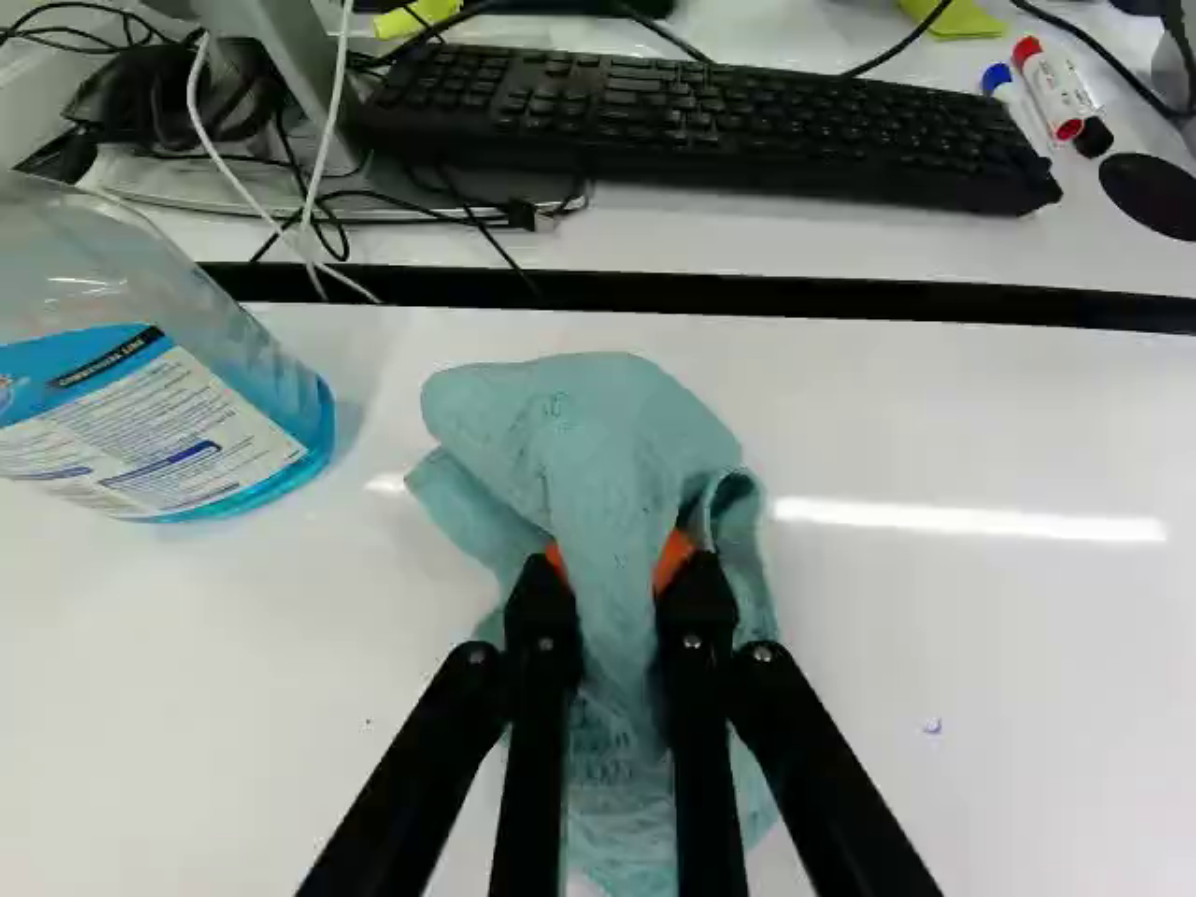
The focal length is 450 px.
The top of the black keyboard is 3.8 cm above the tabletop.
